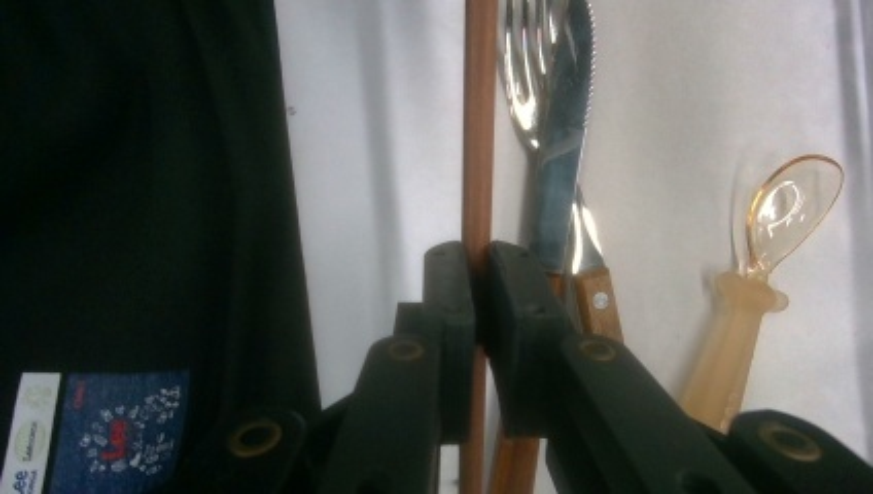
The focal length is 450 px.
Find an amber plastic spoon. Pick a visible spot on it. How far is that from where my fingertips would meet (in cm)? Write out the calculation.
Where the fingertips would meet: at (471, 273), depth: about 11.2 cm
Amber plastic spoon: at (783, 206), depth: about 17.9 cm
Ahead = object depth - fingertip depth = 17.9 - 11.2 = 6.7 cm
Right of the fingertips: about 13.1 cm
Down from the fingertips: about -2.3 cm
Straight-line distance = sqrt(ahead^2 + right^2 + down^2) = sqrt(6.7^2 + 13.1^2 + (-2.3)^2) = 14.9 cm
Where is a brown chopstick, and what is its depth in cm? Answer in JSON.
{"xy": [478, 124], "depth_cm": 8.3}
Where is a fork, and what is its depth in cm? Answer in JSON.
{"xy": [526, 83], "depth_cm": 16.4}
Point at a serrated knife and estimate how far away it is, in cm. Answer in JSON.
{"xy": [567, 175], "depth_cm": 15.7}
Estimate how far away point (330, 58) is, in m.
0.157
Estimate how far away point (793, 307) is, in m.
0.180
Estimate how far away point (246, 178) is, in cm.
18.6
